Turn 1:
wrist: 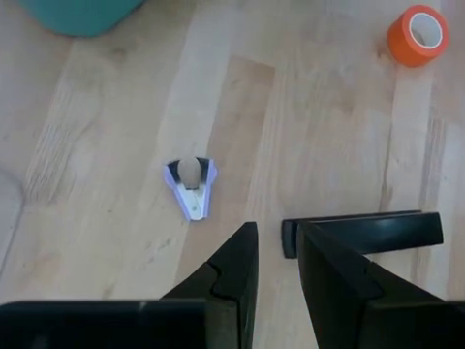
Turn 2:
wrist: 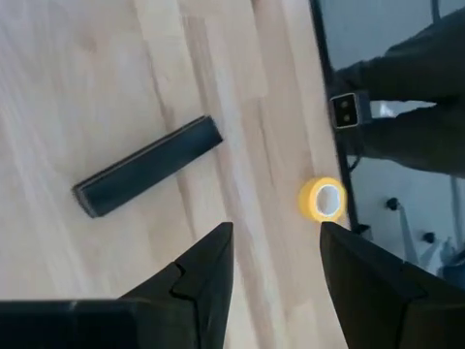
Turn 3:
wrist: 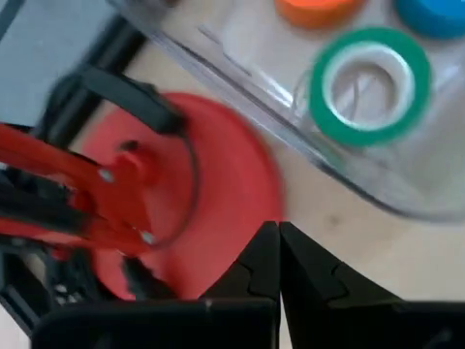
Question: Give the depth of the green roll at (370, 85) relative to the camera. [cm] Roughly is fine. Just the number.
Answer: 17

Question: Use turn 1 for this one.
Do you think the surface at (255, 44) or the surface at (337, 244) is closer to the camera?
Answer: surface at (337, 244)

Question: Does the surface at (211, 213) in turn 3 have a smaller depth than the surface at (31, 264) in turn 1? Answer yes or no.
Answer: yes

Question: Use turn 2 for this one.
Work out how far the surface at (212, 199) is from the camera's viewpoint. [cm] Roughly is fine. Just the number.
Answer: 37

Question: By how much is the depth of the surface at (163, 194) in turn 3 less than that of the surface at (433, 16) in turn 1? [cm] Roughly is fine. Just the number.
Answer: 15

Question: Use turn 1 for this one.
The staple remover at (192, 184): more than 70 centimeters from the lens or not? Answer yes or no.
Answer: no

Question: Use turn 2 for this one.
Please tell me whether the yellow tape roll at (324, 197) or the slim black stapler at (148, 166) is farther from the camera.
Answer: yellow tape roll

